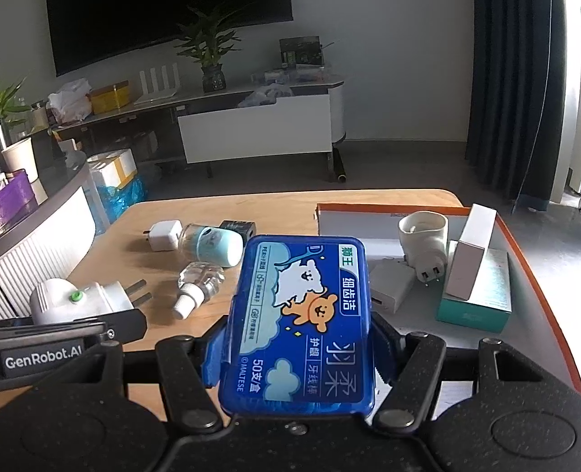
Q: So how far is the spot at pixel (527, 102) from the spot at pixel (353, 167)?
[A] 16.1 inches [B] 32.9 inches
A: B
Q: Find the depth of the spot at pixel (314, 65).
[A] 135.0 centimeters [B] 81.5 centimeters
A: A
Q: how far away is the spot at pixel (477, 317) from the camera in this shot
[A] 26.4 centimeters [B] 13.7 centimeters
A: A
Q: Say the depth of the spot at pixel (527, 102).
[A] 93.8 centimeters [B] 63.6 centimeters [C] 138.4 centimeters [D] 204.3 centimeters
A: A
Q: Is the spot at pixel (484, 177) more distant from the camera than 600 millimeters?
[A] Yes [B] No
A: A
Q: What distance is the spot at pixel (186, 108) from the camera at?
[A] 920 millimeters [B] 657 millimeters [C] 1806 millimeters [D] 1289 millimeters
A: D
